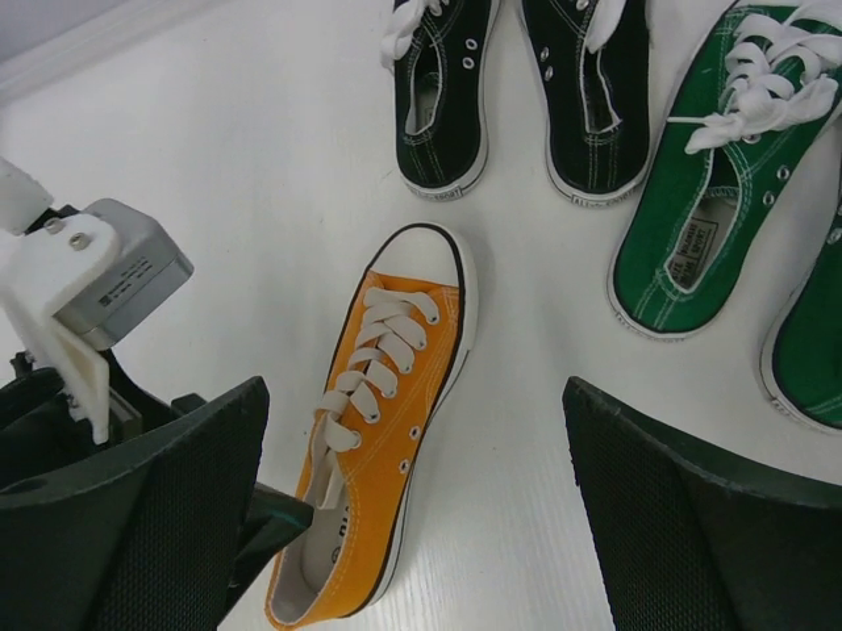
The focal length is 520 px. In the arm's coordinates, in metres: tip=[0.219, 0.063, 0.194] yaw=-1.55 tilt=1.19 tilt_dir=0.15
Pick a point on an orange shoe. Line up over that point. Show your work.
Orange shoe: at (404, 345)
Going straight down, the gripper lands at: (507, 434)
Offset right in the picture ~ -0.047 m
Offset up in the picture ~ 0.047 m
Picture right, in the arm's axes = (cos(yaw), sin(yaw)) = (cos(-1.55), sin(-1.55)) = (0.021, -1.000)
Picture up, in the arm's axes = (-sin(yaw), cos(yaw)) = (1.000, 0.021)
Move = offset right * picture right + offset up * picture up = -0.047 * (0.021, -1.000) + 0.047 * (1.000, 0.021) = (0.046, 0.048) m
Goal = tip + move = (0.219, 0.063) + (0.046, 0.048) = (0.265, 0.111) m
Distance to move = sqrt(0.046**2 + 0.048**2) = 0.066 m
Lined up before moving (within 0.02 m)? 0.066 >= 0.02, so no
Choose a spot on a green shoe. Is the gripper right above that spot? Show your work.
Green shoe: at (758, 97)
Going straight down, the gripper lands at: (507, 434)
Offset right in the picture ~ 0.138 m
Offset up in the picture ~ 0.140 m
Picture right, in the arm's axes = (cos(yaw), sin(yaw)) = (cos(-1.55), sin(-1.55)) = (0.021, -1.000)
Picture up, in the arm's axes = (-sin(yaw), cos(yaw)) = (1.000, 0.021)
Move = offset right * picture right + offset up * picture up = 0.138 * (0.021, -1.000) + 0.140 * (1.000, 0.021) = (0.143, -0.135) m
Goal = tip + move = (0.219, 0.063) + (0.143, -0.135) = (0.362, -0.072) m
Distance to move = sqrt(0.143**2 + (-0.135)**2) = 0.197 m
Lined up (within 0.02 m)? 0.197 >= 0.02, so no
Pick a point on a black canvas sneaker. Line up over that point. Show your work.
Black canvas sneaker: at (588, 42)
Going straight down, the gripper lands at: (507, 434)
Offset right in the picture ~ 0.070 m
Offset up in the picture ~ 0.214 m
Picture right, in the arm's axes = (cos(yaw), sin(yaw)) = (cos(-1.55), sin(-1.55)) = (0.021, -1.000)
Picture up, in the arm's axes = (-sin(yaw), cos(yaw)) = (1.000, 0.021)
Move = offset right * picture right + offset up * picture up = 0.070 * (0.021, -1.000) + 0.214 * (1.000, 0.021) = (0.215, -0.066) m
Goal = tip + move = (0.219, 0.063) + (0.215, -0.066) = (0.434, -0.003) m
Distance to move = sqrt(0.215**2 + (-0.066)**2) = 0.225 m
Lined up before moving (within 0.02 m)? 0.225 >= 0.02, so no
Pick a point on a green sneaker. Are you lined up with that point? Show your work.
Green sneaker: at (799, 358)
Going straight down, the gripper lands at: (507, 434)
Offset right in the picture ~ 0.151 m
Offset up in the picture ~ 0.028 m
Picture right, in the arm's axes = (cos(yaw), sin(yaw)) = (cos(-1.55), sin(-1.55)) = (0.021, -1.000)
Picture up, in the arm's axes = (-sin(yaw), cos(yaw)) = (1.000, 0.021)
Move = offset right * picture right + offset up * picture up = 0.151 * (0.021, -1.000) + 0.028 * (1.000, 0.021) = (0.031, -0.150) m
Goal = tip + move = (0.219, 0.063) + (0.031, -0.150) = (0.250, -0.087) m
Distance to move = sqrt(0.031**2 + (-0.150)**2) = 0.153 m
Lined up (within 0.02 m)? 0.153 >= 0.02, so no
